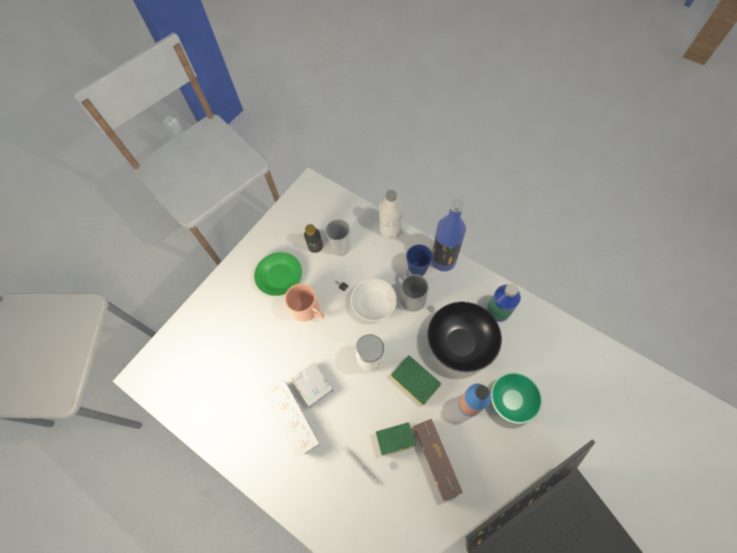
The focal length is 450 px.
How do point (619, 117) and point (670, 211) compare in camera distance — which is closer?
point (670, 211)

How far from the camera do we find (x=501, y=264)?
2.146 m

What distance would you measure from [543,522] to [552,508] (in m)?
0.039

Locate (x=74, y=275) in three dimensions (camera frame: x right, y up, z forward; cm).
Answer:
(-143.5, 0.7, 221.6)

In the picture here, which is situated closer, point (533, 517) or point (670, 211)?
point (533, 517)

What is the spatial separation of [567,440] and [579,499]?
0.133 m

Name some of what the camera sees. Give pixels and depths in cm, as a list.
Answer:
- bottle (449, 238): 117.1 cm
- box (438, 460): 109.2 cm
- can (370, 352): 113.8 cm

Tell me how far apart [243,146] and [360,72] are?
3.752 ft

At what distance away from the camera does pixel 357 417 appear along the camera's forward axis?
117.9 cm

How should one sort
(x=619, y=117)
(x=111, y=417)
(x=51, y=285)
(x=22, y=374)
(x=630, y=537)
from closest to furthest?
(x=630, y=537) → (x=22, y=374) → (x=111, y=417) → (x=51, y=285) → (x=619, y=117)

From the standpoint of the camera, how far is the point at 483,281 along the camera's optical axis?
1.325 m

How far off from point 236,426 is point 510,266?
1.459m

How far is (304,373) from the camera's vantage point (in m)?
1.206

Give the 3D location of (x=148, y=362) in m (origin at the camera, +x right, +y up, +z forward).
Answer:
(-0.611, -0.240, 1.264)

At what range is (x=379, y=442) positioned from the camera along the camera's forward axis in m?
1.122

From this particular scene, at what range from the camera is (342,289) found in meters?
1.329

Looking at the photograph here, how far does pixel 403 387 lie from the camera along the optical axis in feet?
3.890

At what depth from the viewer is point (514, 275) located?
6.953 feet
